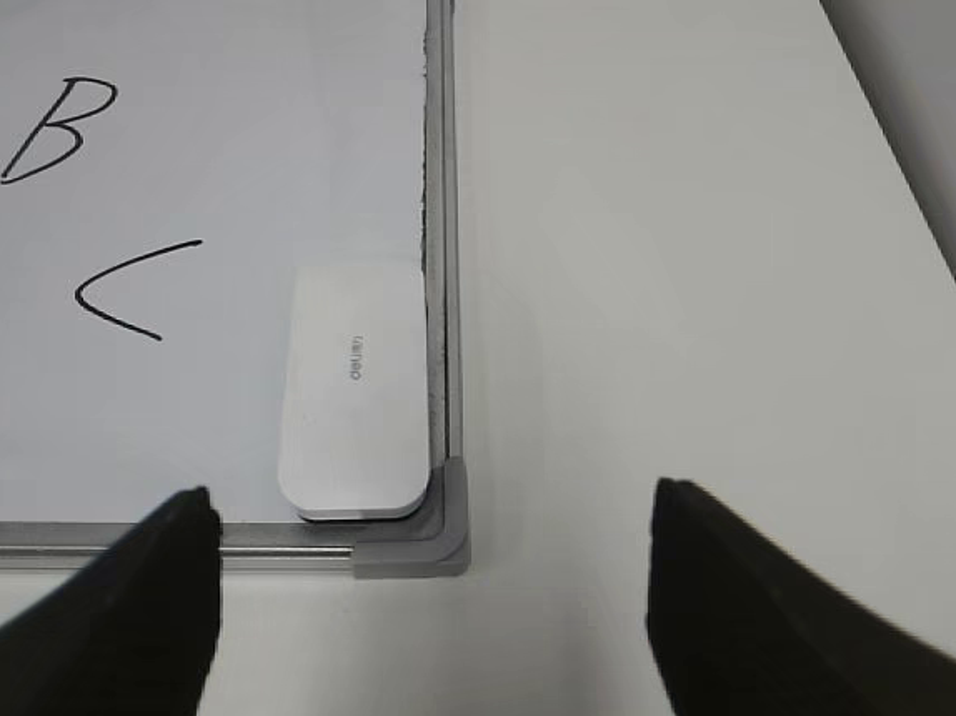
The thin black stroke at (79, 295), left or right of the fingertips, and how much? [mm] Positive means left.
172
How far should the end effector advance along its axis to be level with the thin black stroke at (79, 295)? [mm]
296
